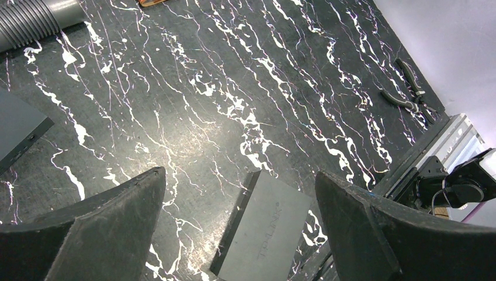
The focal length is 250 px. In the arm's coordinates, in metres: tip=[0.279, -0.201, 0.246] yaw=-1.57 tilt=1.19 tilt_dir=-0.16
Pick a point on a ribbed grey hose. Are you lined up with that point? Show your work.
Ribbed grey hose: at (33, 19)
Going straight down, the gripper lands at: (180, 197)
Offset right in the picture ≈ -0.200 m
Offset up in the picture ≈ 0.207 m
Picture right, in the arm's axes = (cos(yaw), sin(yaw)) = (cos(-1.57), sin(-1.57)) = (0.001, -1.000)
Picture up, in the arm's axes = (-sin(yaw), cos(yaw)) = (1.000, 0.001)
Move = offset right * picture right + offset up * picture up = -0.200 * (0.001, -1.000) + 0.207 * (1.000, 0.001) = (0.207, 0.200) m
Target = tip + move = (0.279, -0.201) + (0.207, 0.200) = (0.486, -0.001) m
Length of the move = sqrt(0.207^2 + 0.200^2) = 0.288 m
Lined up (within 0.02 m)? 0.288 >= 0.02, so no
